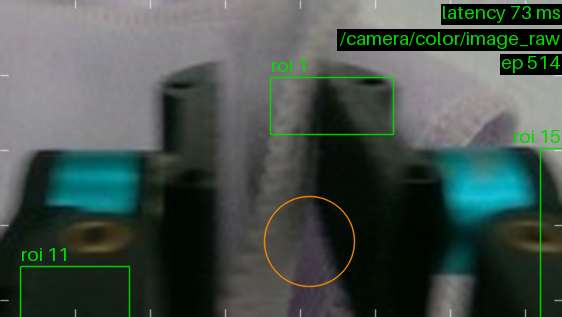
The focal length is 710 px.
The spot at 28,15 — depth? 150 mm
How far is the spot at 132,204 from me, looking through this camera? 74 mm
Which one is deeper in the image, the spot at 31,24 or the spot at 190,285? the spot at 31,24
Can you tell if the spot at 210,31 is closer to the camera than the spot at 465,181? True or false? false
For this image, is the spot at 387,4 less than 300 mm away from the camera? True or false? true
